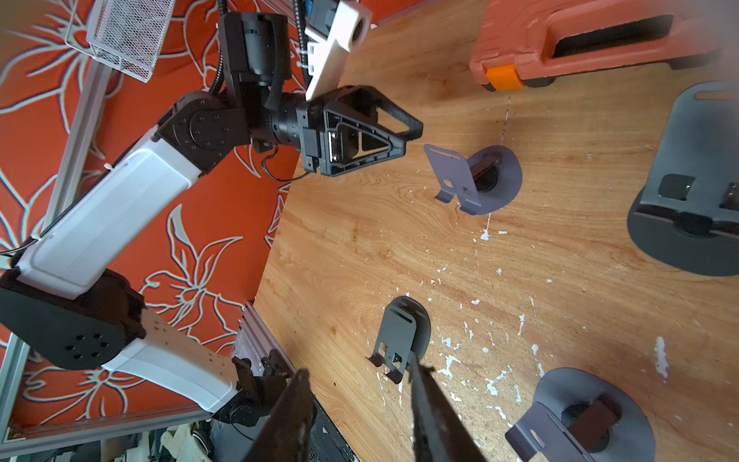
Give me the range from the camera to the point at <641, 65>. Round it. About 28cm.
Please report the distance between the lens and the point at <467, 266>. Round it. About 37cm.
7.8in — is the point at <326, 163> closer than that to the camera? No.
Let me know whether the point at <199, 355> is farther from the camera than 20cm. Yes.
